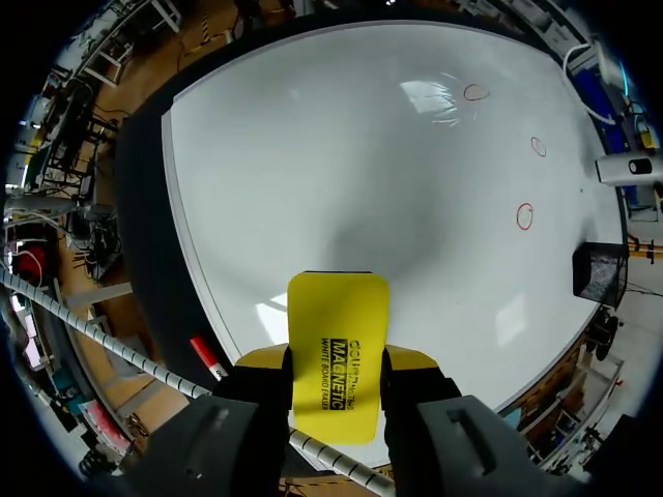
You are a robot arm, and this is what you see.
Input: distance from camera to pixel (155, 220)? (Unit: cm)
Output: Looks like 18.7 centimeters.
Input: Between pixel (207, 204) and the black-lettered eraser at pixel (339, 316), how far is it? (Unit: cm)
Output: Straight line: 17.3 centimeters.
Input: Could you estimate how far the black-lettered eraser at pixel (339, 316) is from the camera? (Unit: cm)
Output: Somewhere near 9.4 centimeters.
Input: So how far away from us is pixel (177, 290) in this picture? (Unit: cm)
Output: Its depth is about 19.1 centimeters.
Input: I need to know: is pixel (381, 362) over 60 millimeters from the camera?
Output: yes
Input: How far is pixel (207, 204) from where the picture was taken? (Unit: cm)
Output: 18.3 centimeters or so.
